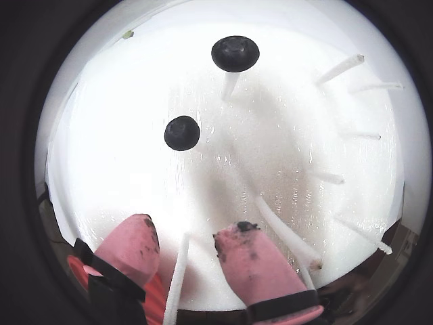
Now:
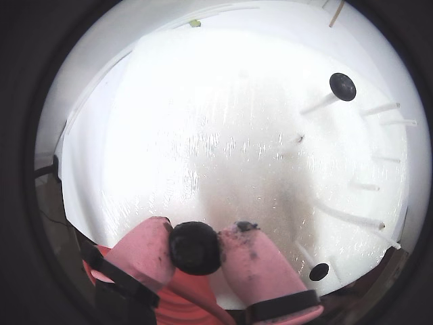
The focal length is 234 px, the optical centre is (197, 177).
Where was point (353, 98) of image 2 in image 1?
[253, 66]
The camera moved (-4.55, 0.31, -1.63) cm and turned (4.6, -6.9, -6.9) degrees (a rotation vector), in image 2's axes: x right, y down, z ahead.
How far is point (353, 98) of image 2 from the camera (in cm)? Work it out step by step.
In image 1: (253, 66)
Lens distortion: small
With the camera's turn undone = (253, 66) rotated by (-4.6, 6.9, 6.9) degrees = (293, 93)
Parallax in x = 293 - 353 = -60 px
Pixels from centre = 293 - 197 = 96 px
Depth = (focal length × move right - pixels from centre × move ahead) / parallax = (234 × (-4.55) - 96 × (-1.63)) / (-60) = (-1064.7 - (-156.48)) / (-60) = -908.22 / (-60) = 15.1 cm
